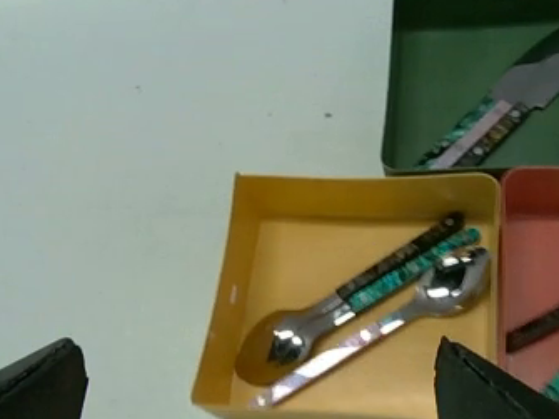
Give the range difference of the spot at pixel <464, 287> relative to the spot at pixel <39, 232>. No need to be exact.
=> About -16 centimeters
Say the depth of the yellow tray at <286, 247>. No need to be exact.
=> About 55 centimeters
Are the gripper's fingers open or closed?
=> Open
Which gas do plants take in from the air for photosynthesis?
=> Carbon dioxide
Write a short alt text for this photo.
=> Cutlery sorted into colored trays on a white surface, seen between two black gripper fingers.
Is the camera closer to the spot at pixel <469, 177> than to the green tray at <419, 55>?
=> Yes
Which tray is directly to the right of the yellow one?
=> The red tray
